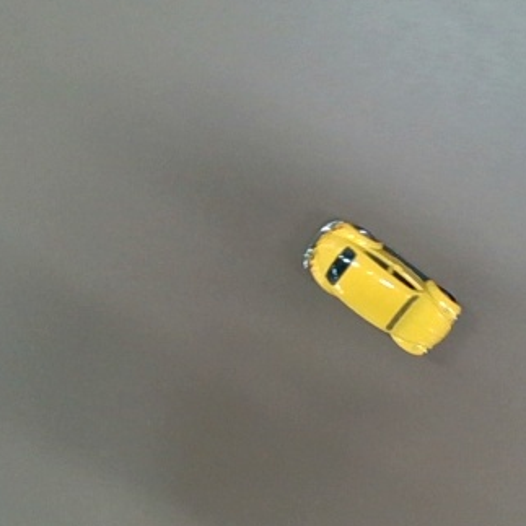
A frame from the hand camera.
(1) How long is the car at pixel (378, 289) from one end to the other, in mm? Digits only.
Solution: 107
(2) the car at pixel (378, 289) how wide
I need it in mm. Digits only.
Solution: 45
